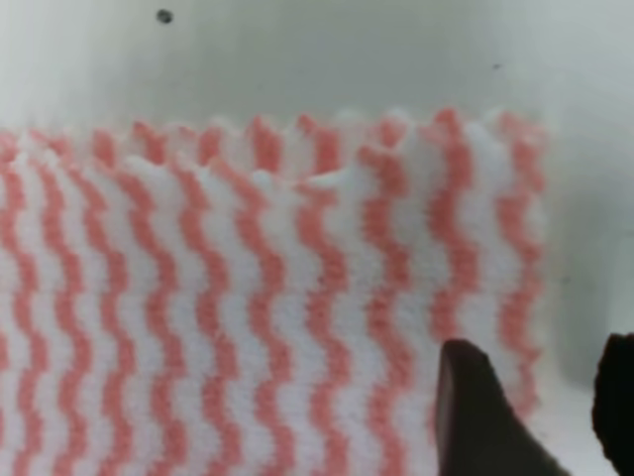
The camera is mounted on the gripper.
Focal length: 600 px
If I drew a straight line from the worktop near (x=298, y=51) to pixel (x=200, y=326), how long would it be, in cm? Tell me briefly.
Going straight from the worktop near (x=298, y=51) to pixel (x=200, y=326) covers 7.1 cm.
At what distance from the camera does the worktop near (x=298, y=51) appear, in cm? Tell me briefly.
Looking through the camera, the worktop near (x=298, y=51) is about 14.4 cm away.
what is distance of pixel (x=176, y=91) to the camera
I need it in cm. Tell me briefly.
From the lens, pixel (x=176, y=91) is about 15.5 cm away.
In this picture, how far from the camera is pixel (x=200, y=326), in cm? Tell me briefly.
The camera is separated from pixel (x=200, y=326) by 15.0 cm.
